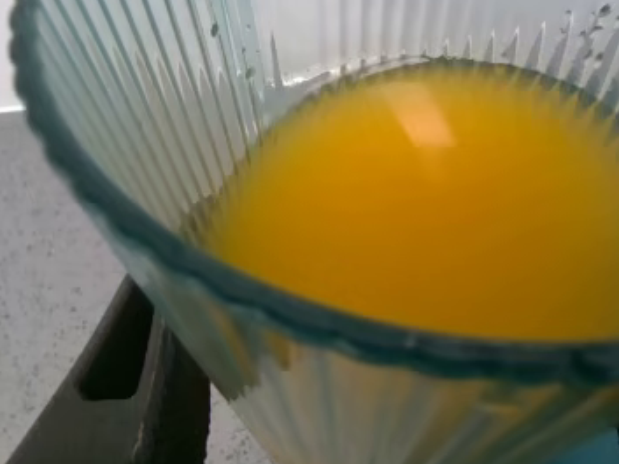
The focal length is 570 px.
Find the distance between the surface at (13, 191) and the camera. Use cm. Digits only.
47.3
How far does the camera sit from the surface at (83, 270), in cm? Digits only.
40.2
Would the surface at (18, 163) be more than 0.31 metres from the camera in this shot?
Yes
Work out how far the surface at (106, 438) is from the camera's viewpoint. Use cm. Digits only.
7.3
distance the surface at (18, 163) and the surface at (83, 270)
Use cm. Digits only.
15.0
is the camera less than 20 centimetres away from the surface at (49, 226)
No
